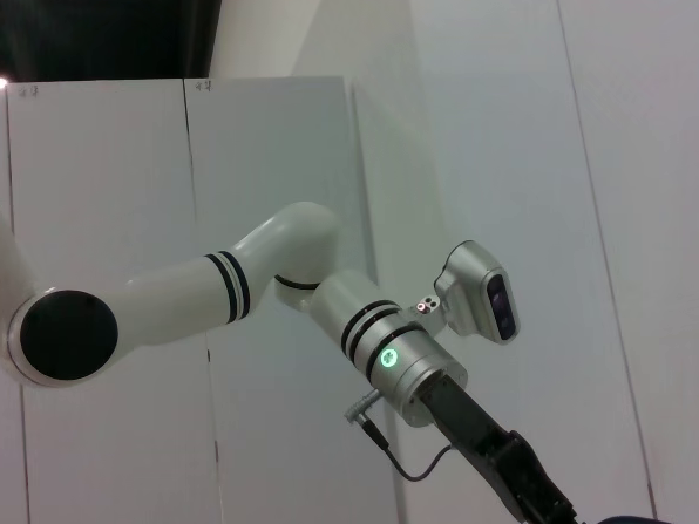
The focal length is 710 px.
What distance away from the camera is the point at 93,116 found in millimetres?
1444

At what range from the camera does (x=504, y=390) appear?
972 millimetres

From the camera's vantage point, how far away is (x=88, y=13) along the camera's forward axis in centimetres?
385.5

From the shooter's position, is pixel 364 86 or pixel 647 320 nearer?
pixel 647 320

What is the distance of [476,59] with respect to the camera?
3.207 feet

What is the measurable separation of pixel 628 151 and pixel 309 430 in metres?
0.858

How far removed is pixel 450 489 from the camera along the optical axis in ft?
3.791

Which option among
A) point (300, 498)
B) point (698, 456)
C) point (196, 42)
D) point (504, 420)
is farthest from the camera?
point (196, 42)

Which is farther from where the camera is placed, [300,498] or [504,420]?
[300,498]

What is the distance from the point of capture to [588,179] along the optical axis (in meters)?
0.766

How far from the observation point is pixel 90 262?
1.375 m

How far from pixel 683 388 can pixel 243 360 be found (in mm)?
887

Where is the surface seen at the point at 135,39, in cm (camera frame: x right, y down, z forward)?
(-114.9, -119.9, 388.1)

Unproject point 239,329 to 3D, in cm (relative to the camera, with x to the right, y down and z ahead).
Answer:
(-21.4, 13.3, 139.3)

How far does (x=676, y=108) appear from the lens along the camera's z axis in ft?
2.097

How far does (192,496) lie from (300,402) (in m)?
0.253

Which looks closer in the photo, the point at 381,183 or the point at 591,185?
the point at 591,185

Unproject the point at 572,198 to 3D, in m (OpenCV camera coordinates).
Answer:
(0.251, -0.071, 0.796)

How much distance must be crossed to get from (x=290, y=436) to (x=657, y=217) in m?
0.872

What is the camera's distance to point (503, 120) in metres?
0.921

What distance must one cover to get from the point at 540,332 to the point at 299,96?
86.1 centimetres

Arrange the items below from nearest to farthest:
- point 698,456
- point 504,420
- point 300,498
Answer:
point 698,456 < point 504,420 < point 300,498

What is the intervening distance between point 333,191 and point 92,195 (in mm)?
477
